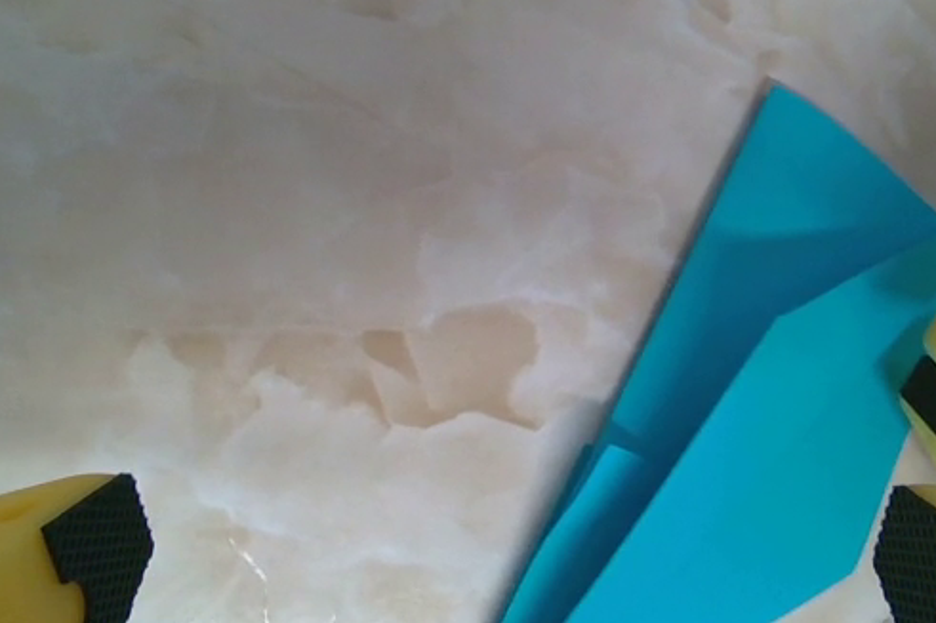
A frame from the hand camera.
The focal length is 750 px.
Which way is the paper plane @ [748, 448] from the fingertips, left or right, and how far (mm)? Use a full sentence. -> To line the gripper up with the paper plane @ [748, 448], it needs to move 60 millimetres right.
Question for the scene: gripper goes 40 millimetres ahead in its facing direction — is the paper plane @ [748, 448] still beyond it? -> Yes
